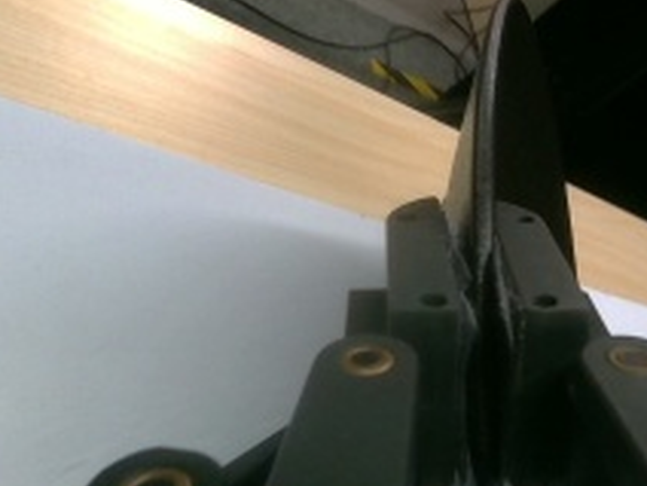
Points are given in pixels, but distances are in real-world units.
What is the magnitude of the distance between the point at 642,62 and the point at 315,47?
76.9cm

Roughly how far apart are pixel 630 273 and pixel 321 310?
0.34 meters

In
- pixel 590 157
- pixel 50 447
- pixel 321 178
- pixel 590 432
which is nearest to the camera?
pixel 590 432

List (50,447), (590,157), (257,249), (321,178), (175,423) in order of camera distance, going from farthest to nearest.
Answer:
(590,157), (321,178), (257,249), (175,423), (50,447)

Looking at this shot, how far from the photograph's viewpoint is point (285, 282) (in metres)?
0.24

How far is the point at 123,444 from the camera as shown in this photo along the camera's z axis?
7.35 inches

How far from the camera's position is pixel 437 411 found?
0.08 metres

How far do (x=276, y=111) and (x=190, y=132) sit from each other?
5.2cm

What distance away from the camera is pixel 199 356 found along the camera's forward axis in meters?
0.21

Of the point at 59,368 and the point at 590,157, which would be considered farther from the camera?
the point at 590,157

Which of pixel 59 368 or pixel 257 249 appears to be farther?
pixel 257 249

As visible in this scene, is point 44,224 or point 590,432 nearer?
point 590,432

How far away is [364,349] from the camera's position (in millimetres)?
74

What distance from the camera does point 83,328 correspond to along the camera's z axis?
0.634 feet

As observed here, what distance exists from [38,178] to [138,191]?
31 millimetres

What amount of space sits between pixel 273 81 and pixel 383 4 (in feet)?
5.57

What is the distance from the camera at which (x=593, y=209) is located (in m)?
0.50

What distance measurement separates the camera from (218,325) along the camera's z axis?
220 millimetres

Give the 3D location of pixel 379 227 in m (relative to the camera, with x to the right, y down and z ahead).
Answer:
(0.026, -0.007, 0.290)

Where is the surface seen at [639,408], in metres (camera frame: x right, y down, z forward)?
(0.030, 0.016, 0.060)

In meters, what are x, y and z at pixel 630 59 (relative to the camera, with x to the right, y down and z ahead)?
(0.648, -0.387, 1.321)

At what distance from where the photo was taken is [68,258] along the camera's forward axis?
7.85 inches

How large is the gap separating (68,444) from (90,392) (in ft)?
0.05
